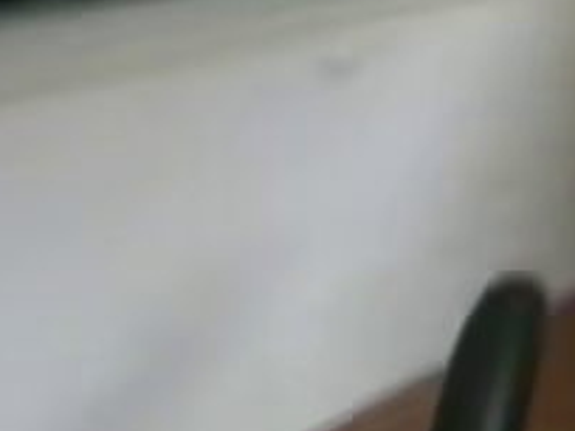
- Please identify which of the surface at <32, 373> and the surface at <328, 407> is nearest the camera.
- the surface at <32, 373>
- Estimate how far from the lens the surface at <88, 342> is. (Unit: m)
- 0.637 m
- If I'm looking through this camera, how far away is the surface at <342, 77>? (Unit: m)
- 0.682 m
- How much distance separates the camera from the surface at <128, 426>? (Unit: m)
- 0.683 m
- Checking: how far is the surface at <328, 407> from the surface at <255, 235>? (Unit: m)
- 0.205 m
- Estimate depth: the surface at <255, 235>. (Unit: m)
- 0.687 m
